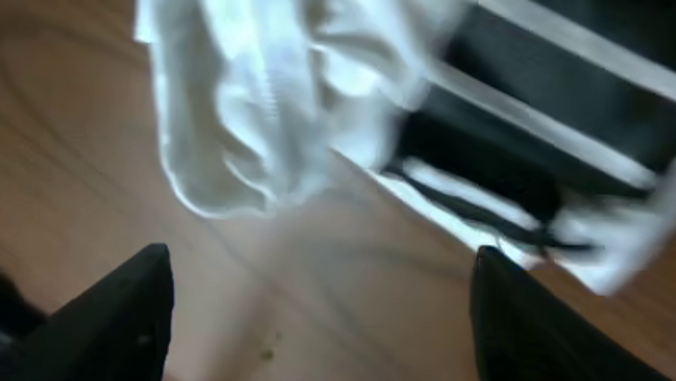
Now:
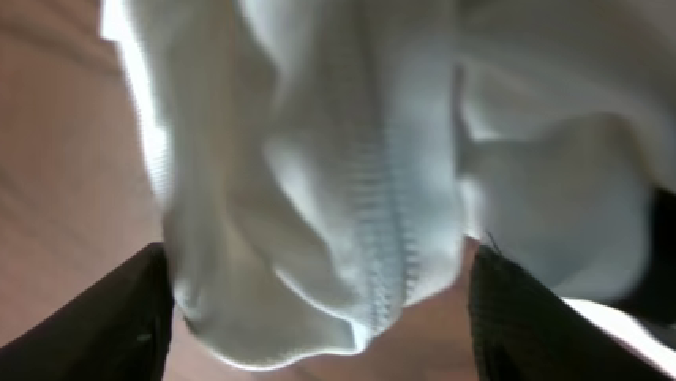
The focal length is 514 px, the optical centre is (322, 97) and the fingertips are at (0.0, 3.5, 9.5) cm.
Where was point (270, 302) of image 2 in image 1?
[222, 181]
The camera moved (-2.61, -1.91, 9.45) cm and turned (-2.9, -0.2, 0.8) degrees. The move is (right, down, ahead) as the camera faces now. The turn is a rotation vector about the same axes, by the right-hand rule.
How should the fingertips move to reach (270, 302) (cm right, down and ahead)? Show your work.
Same point in image 1: (222, 181)
Lens distortion: small
With the camera's turn undone = (222, 181) rotated by (2.9, 0.2, -0.8) degrees = (226, 156)
Shift in y = 156 - 302 = -146 px
Pixels from centre = 156 - 97 = 59 px
Depth = (focal length * move down - pixels from centre * move ahead) / shift = (514 * (-1.91) - 59 * 9.45) / (-146) = (-981.74 - 557.55) / (-146) = -1539.29 / (-146) = 10.5 cm
Right of the camera = (x - centre x) * depth / focal length = (270 - 322) * 10.5 / 514 = -1.1 cm
Down from the camera = (y - centre y) * depth / focal length = (302 - 97) * 10.5 / 514 = 4.2 cm
Offset = (right, down, depth) - fingertips = (-1.1, 4.2, 10.5) - (0.0, 3.5, 9.5) = (-1.1, 0.7, 1.0) cm
Would the fingertips close on that exact spot? maybe
